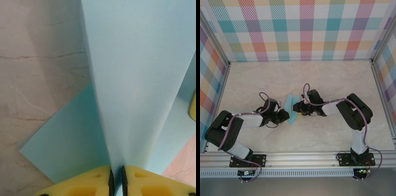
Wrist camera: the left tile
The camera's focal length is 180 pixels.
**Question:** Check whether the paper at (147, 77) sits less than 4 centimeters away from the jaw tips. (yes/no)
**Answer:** No.

